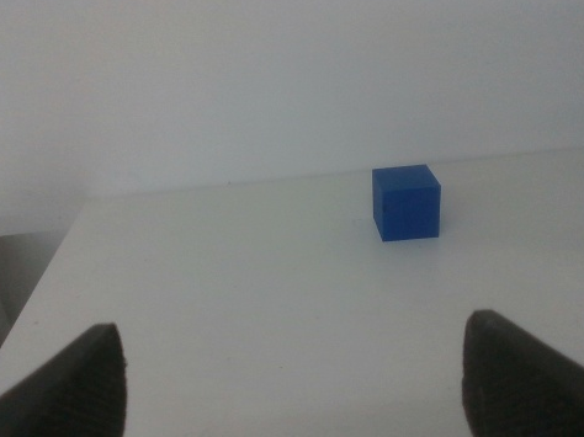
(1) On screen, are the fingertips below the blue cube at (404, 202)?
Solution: yes
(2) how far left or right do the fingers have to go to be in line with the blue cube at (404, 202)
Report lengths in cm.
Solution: right: 10.3 cm
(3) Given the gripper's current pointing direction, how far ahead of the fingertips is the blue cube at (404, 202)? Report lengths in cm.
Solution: 34.7 cm
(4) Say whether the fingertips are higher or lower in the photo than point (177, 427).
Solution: higher
